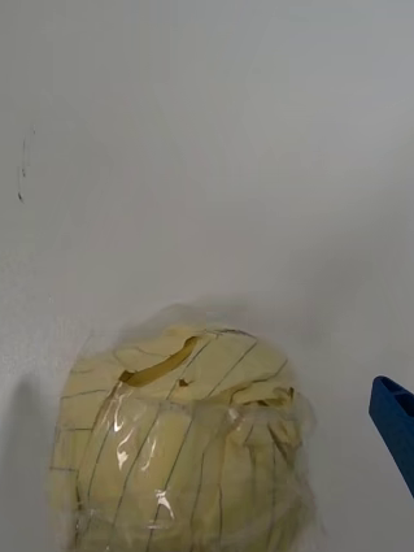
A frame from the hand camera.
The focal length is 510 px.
which one closer to camera, the point at <222, 308> or the trash located at <179, 470>?
the trash located at <179, 470>
Estimate the true distance between the point at <79, 348> and the trash located at <179, 470>.
0.070 m
If I drew a straight line from the point at <345, 127> to the point at <297, 29>, how long would it be?
0.041 m
